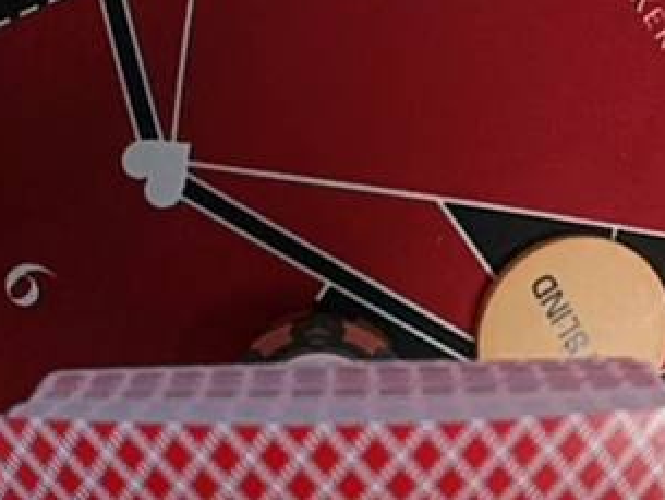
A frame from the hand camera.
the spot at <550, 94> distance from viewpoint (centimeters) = 15.7
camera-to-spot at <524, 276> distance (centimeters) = 16.2
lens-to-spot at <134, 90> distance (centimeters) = 15.8
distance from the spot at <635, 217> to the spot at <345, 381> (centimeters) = 12.3
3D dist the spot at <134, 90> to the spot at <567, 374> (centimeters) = 12.4
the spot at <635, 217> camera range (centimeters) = 16.3
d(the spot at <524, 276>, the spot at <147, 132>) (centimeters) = 9.0
